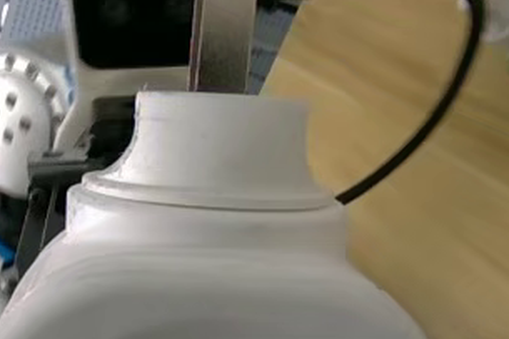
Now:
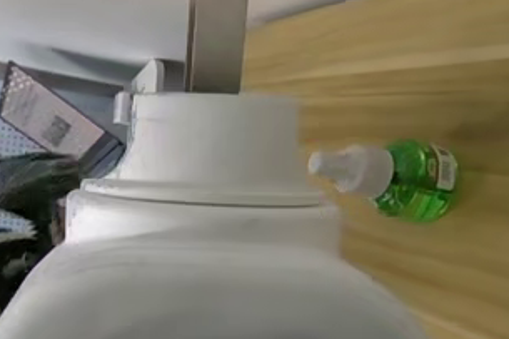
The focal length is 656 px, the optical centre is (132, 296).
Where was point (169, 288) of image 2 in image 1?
moved
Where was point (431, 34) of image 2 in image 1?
out of view
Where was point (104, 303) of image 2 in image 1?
moved
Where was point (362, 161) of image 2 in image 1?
out of view
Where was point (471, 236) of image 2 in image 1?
out of view
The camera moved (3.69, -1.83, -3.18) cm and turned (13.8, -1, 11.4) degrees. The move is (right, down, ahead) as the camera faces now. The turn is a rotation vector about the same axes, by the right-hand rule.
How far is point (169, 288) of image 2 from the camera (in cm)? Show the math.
Same point in image 1: it moved, so can't triangulate
Depth: about 7.2 cm
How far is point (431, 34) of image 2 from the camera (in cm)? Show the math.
Same point in image 1: out of view, so can't triangulate
Depth: about 37.2 cm
